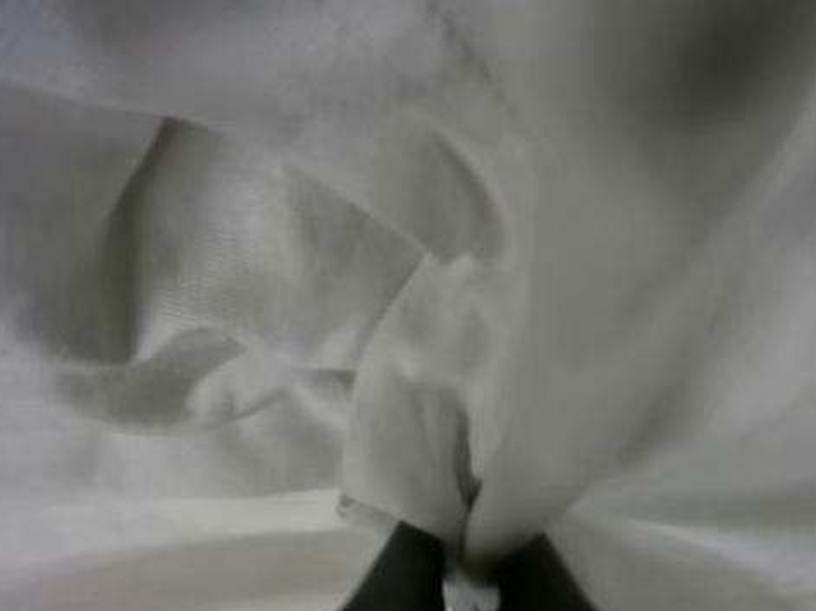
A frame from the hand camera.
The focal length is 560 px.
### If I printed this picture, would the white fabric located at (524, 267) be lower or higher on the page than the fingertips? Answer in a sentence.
The white fabric located at (524, 267) is higher in the picture.

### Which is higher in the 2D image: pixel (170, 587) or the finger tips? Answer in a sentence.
In the 2D image, the finger tips appear higher than pixel (170, 587).

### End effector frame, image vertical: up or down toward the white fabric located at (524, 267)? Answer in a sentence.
Go up.

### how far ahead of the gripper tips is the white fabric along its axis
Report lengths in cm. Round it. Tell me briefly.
1 centimeter.

